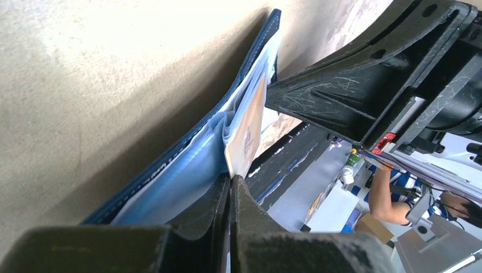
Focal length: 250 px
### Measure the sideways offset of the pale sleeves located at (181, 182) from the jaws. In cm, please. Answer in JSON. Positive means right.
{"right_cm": -2.4}

